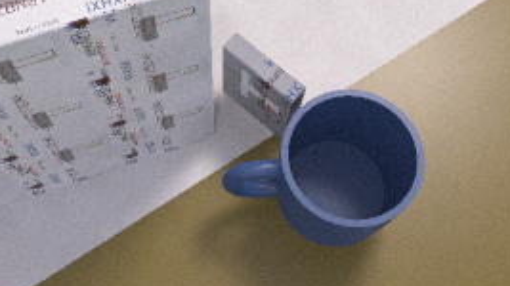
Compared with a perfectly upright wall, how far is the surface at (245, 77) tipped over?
~1 degree.
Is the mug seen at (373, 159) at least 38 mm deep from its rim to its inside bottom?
Yes.
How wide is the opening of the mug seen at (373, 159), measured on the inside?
~65 mm.
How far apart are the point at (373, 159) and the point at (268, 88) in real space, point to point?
~89 mm.
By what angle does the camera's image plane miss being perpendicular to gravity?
~18 degrees.
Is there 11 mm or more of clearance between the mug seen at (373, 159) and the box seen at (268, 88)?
No.
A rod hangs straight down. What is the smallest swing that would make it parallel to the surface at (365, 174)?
~89 degrees.
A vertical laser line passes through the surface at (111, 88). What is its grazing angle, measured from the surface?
~0 degrees.
